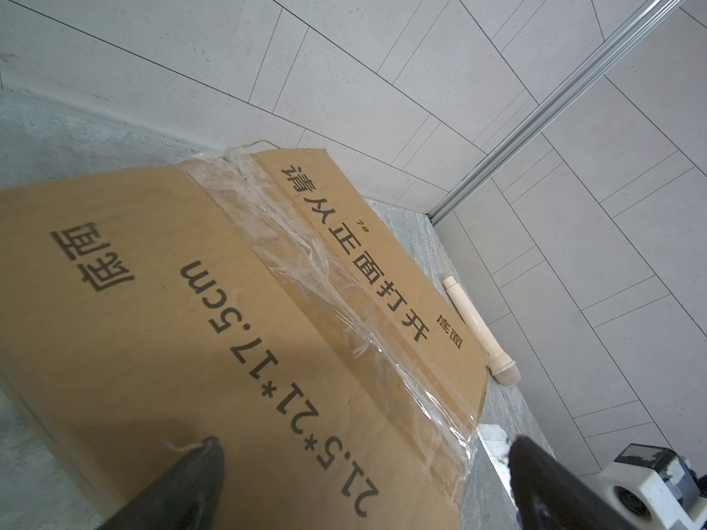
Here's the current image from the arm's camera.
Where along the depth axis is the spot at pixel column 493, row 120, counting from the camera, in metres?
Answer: 0.65 metres
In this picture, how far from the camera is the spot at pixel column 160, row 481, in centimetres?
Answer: 7 centimetres
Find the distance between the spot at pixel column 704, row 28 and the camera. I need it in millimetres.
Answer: 490 millimetres
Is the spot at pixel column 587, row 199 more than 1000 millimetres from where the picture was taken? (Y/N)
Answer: N
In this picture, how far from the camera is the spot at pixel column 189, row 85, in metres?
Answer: 0.41 metres
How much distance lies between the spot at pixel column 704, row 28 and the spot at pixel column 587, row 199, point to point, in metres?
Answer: 0.28 metres
